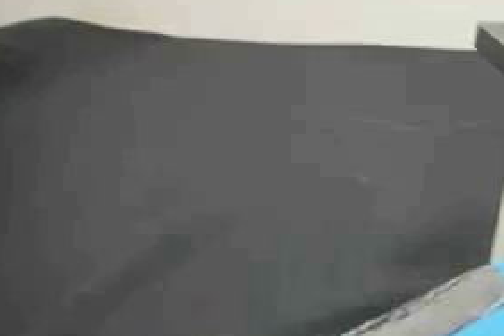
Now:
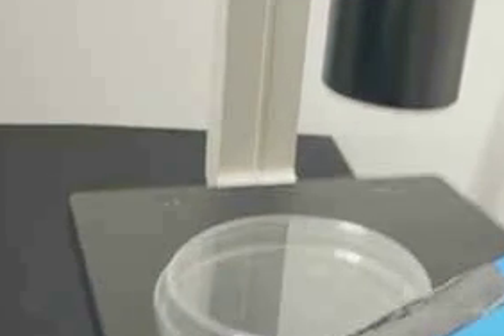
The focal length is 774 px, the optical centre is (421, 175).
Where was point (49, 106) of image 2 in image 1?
[335, 21]
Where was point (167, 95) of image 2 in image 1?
[434, 10]
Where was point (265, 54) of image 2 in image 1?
out of view
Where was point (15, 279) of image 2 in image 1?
[342, 150]
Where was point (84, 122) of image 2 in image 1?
[363, 36]
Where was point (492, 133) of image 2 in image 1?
out of view
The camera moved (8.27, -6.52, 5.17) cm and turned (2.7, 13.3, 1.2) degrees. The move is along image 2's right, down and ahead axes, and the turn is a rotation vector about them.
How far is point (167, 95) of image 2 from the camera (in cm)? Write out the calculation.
In image 1: (434, 10)
Lens distortion: small
Corrected for the turn = (434, 10) rotated by (-2.7, -13.3, -1.2) degrees = (249, 46)
Shift in x = 249 - 167 = 82 px
Pixels from centre = 249 - 421 = -172 px
Depth = (focal length * move right - pixels from centre * move ahead) / shift = (774 * 8.27 - (-172) * 5.17) / 82 = (6400.98 - (-889.24)) / 82 = 7290.22 / 82 = 88.9 cm
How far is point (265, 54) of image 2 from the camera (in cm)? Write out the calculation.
In image 1: out of view, so can't triangulate
Depth by eye ≈ 36.6 cm
